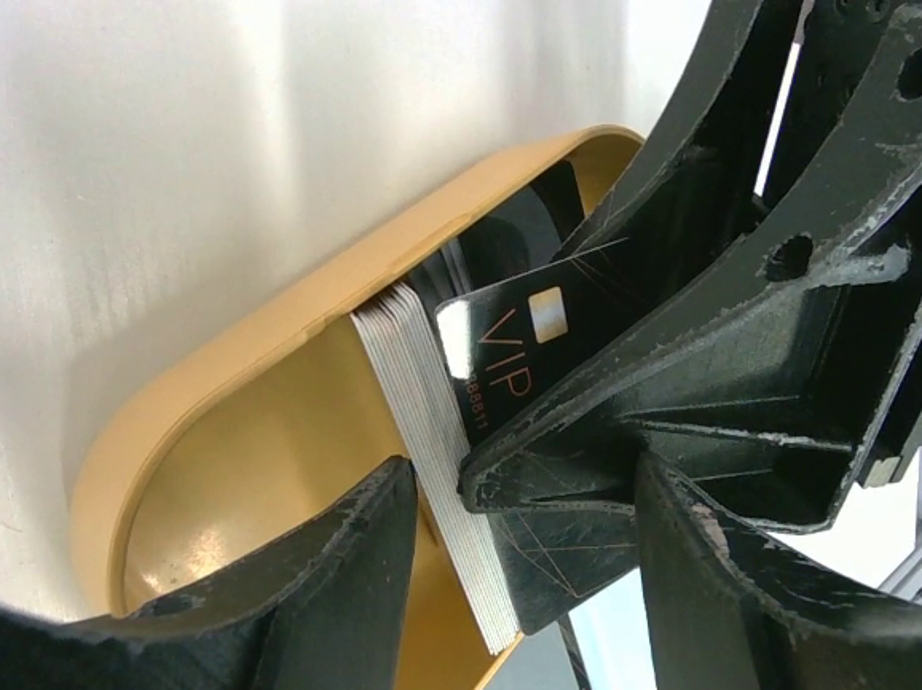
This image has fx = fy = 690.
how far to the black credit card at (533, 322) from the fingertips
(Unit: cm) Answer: 3.2
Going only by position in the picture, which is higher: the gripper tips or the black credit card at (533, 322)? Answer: the black credit card at (533, 322)
